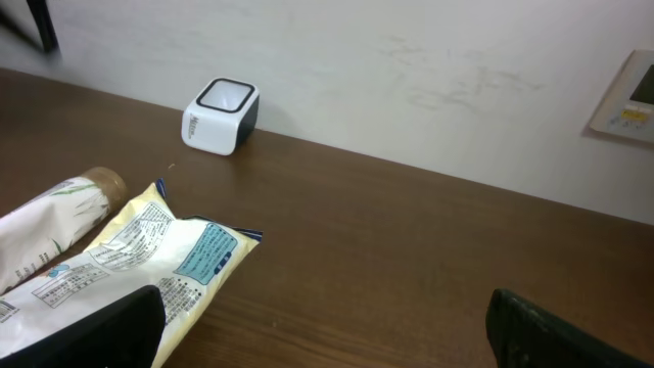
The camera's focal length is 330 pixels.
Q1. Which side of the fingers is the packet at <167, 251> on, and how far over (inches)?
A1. Left by 5.4 inches

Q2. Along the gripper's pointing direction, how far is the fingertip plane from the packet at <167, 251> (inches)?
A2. Approximately 6.4 inches

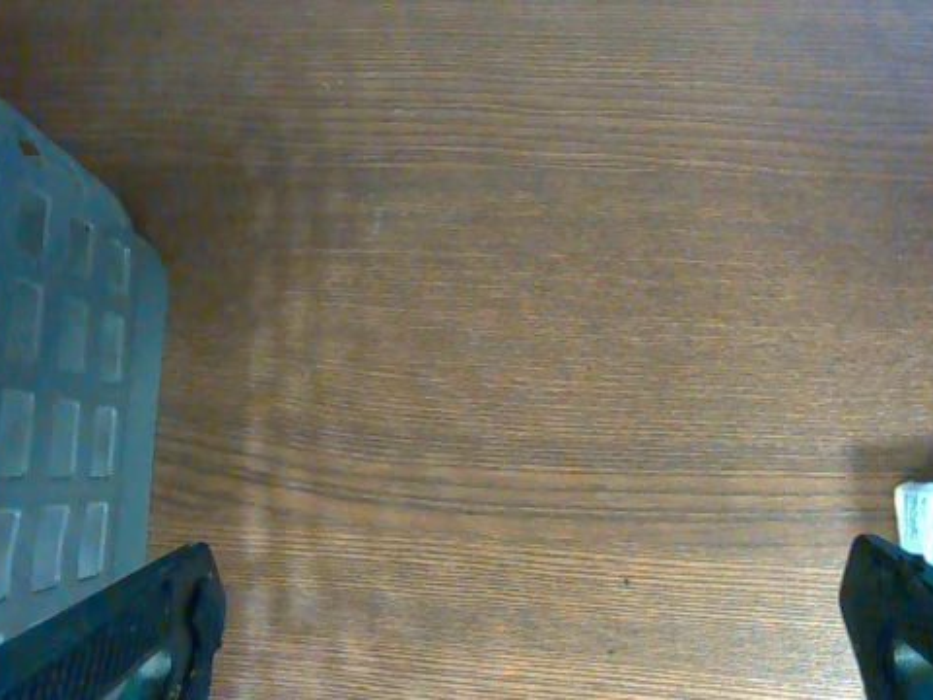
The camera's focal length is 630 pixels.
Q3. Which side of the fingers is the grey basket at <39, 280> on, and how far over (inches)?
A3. Left by 6.8 inches

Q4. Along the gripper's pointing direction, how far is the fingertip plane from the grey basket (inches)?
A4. Approximately 5.3 inches

